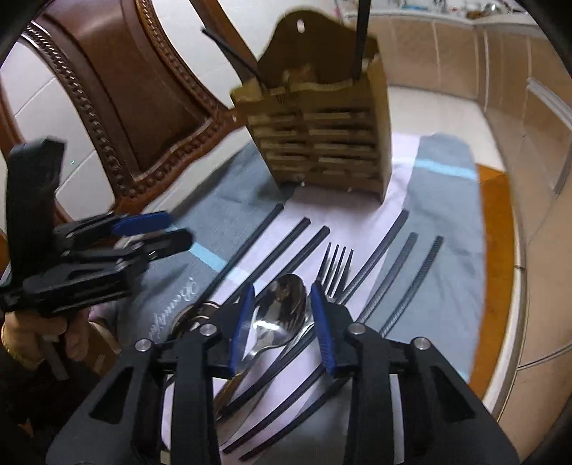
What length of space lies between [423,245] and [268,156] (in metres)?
0.190

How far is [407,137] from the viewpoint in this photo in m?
0.259

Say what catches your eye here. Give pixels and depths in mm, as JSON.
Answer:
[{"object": "steel spoon", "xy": [282, 314], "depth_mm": 157}, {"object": "fork", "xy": [334, 264], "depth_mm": 183}]

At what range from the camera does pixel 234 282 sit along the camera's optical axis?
0.207 metres

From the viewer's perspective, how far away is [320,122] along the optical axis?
17.4 centimetres

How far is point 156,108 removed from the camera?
0.225 metres

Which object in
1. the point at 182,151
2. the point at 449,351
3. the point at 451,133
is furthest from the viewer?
the point at 451,133

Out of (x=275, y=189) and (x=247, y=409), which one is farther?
(x=275, y=189)

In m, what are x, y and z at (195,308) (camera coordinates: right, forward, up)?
(-0.089, 0.201, -0.077)

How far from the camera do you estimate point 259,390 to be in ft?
0.425

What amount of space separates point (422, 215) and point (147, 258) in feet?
0.773

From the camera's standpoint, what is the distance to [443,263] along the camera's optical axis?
0.468 ft

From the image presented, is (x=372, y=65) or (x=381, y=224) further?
(x=381, y=224)

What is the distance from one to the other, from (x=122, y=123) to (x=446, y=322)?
386 millimetres

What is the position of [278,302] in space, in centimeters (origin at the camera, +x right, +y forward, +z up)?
(-0.3, 16.1, -5.3)

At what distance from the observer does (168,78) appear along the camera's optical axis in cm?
22.1

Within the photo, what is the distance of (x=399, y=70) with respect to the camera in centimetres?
137.8

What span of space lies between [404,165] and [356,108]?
0.398ft
